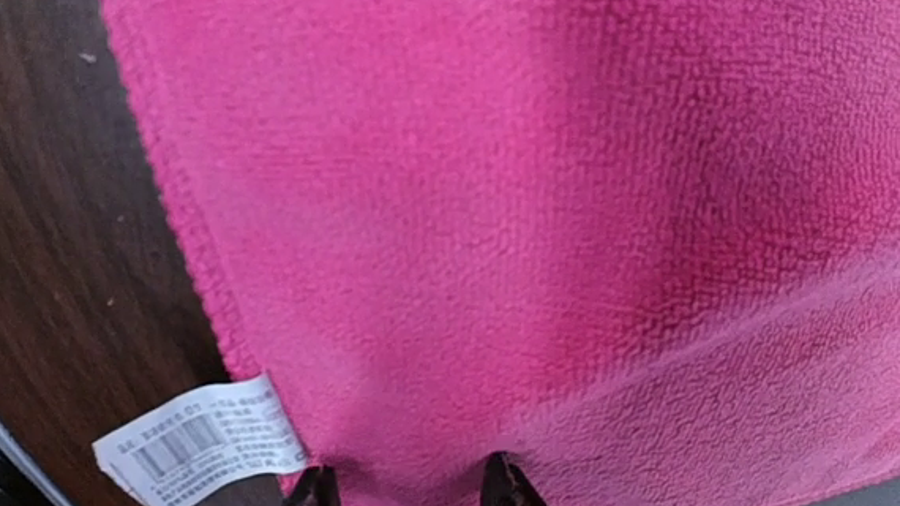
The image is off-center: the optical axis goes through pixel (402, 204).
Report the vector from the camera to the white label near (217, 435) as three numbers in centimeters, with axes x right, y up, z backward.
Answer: (-3.3, -4.1, -8.5)
